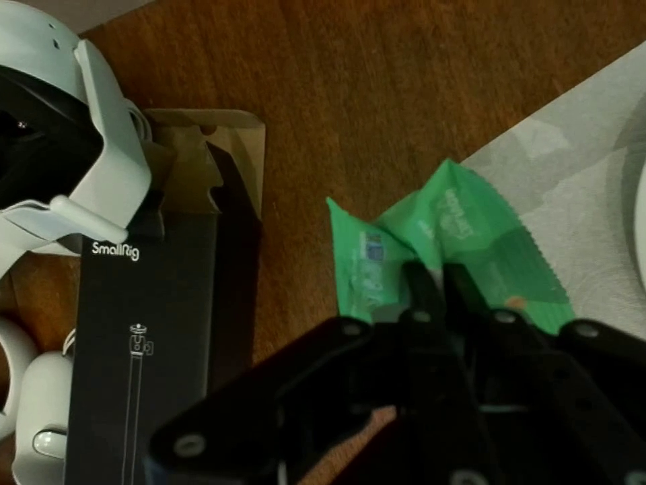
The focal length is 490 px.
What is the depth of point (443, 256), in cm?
16.4
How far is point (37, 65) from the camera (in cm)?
26.8
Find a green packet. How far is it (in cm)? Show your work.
Location: (453, 224)
Opposite edges: (333, 236), (537, 249)
Apparent span = sqrt((537 - 333)^2 + (249 - 236)^2) = 204 px
Real span: about 7.0 cm
Distance from the camera = focal length * real span / apparent span = 490 * 7.0 / 204 = 16.8 cm
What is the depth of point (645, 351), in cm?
11.2
